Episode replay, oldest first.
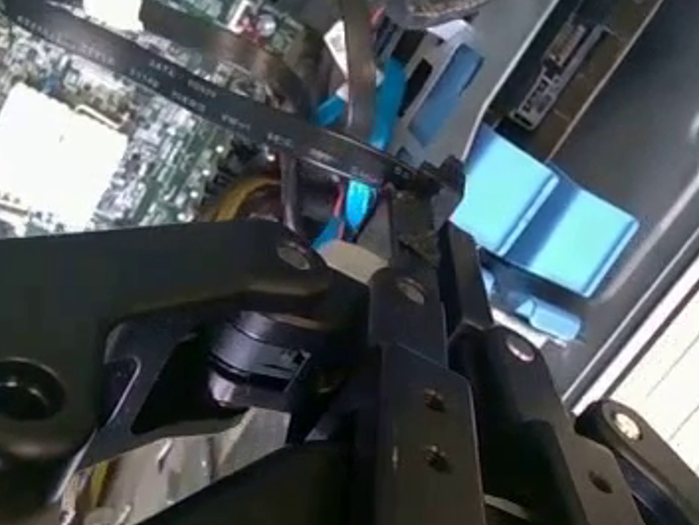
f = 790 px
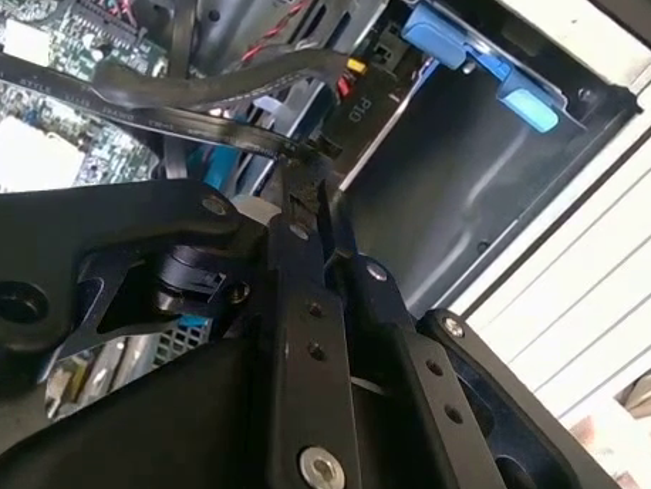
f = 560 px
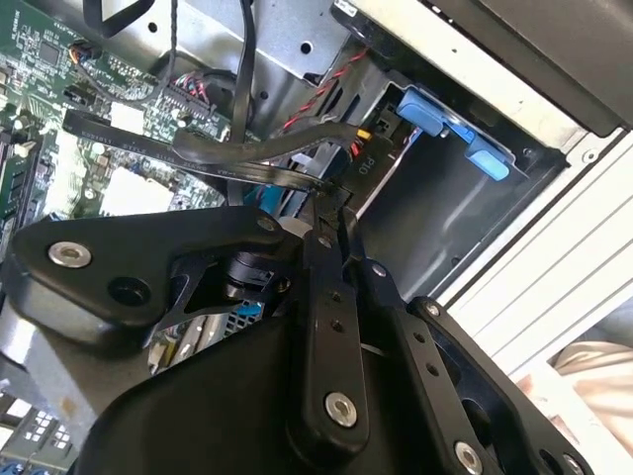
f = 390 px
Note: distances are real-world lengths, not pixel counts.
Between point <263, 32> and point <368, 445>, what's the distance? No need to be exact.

17 centimeters

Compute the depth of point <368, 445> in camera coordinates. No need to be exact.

7 centimeters

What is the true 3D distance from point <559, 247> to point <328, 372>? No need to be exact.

36 centimeters

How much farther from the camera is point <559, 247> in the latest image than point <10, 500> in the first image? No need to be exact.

28 centimeters

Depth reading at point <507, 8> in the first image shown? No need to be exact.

21 centimeters

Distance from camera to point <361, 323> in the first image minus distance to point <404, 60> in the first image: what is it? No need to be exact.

-14 centimeters

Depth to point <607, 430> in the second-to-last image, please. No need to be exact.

67 centimeters

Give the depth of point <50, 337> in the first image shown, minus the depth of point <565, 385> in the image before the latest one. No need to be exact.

-37 centimeters

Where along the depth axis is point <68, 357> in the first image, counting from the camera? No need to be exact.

8 centimeters

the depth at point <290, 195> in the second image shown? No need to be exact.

13 centimeters

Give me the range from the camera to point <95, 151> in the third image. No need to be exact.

28 centimeters

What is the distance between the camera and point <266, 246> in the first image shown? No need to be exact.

11 centimeters

